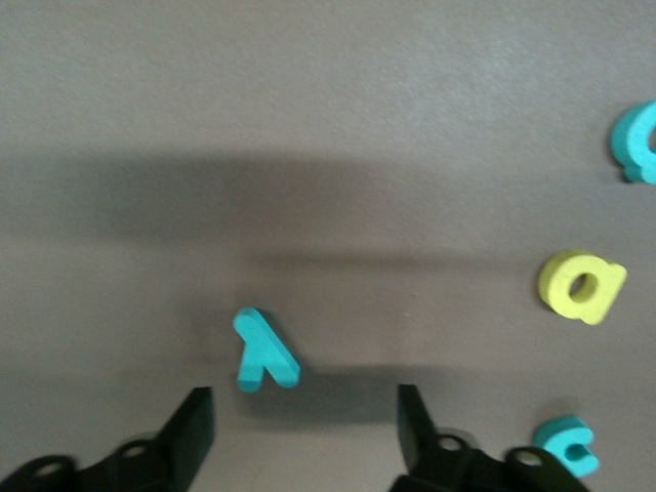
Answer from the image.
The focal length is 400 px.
(1) How far does the yellow d-like letter sit to either side of the jaws? In centimeters, please.
Solution: right: 10.4 centimeters
(2) What's the end-effector-frame vertical offset between the gripper's line and the yellow d-like letter? In centimeters, please.
Solution: up: 4.4 centimeters
